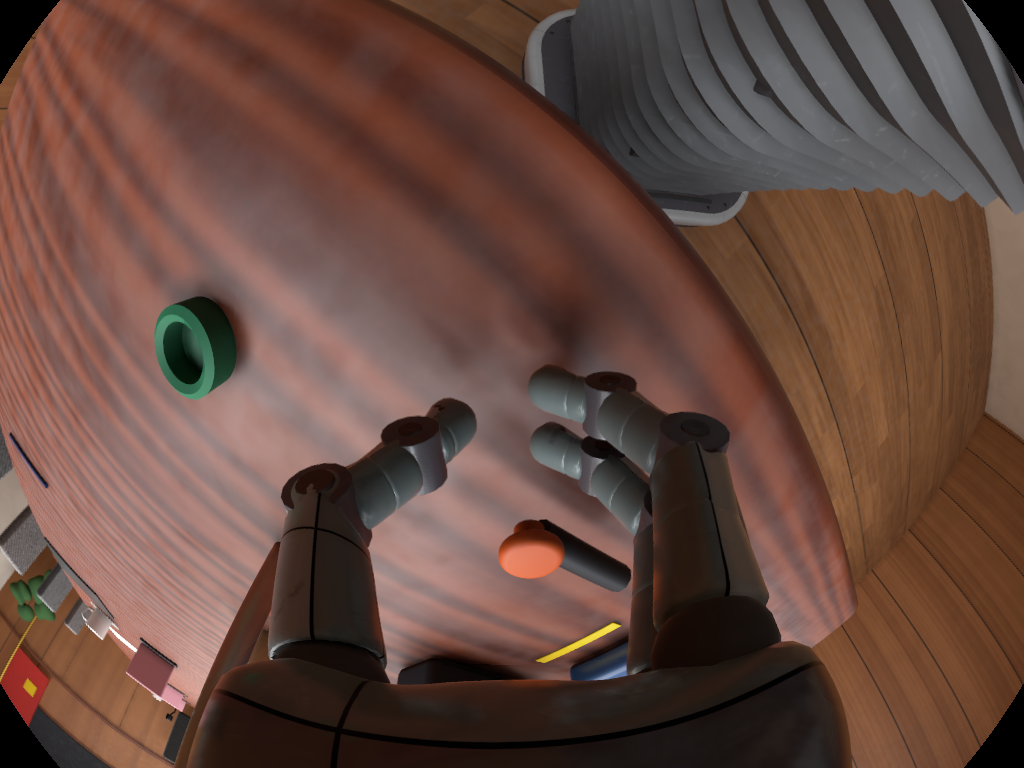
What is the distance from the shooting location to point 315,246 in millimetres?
123

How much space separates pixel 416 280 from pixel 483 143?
0.194ft

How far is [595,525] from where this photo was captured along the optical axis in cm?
18.6

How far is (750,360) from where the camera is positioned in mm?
152

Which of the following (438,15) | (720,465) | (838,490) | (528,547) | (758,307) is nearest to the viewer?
(720,465)

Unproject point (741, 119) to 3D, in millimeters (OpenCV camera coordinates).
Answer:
(182, -209, 186)

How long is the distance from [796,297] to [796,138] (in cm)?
106.3

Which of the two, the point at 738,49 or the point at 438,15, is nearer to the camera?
the point at 738,49

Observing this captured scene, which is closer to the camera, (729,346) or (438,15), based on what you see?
(729,346)

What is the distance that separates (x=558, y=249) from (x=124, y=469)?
374 millimetres

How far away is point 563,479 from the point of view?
6.76 inches

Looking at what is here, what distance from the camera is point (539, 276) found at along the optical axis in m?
0.133

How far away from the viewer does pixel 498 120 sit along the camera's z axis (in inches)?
4.24

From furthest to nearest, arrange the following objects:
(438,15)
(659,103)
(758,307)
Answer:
(758,307)
(438,15)
(659,103)

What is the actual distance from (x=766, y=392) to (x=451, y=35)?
0.230m

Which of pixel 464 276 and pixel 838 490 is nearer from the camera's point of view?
pixel 464 276

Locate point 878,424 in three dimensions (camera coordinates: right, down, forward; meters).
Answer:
(1.942, 0.215, 1.170)

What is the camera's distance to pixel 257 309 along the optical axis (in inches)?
5.16

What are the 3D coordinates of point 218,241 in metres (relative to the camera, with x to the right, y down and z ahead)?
(-0.135, -0.066, 0.116)

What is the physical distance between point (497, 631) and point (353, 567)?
236 millimetres

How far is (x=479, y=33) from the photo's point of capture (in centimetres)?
60.5

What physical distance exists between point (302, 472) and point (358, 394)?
7.1 centimetres

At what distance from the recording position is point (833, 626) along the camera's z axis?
38.8 cm
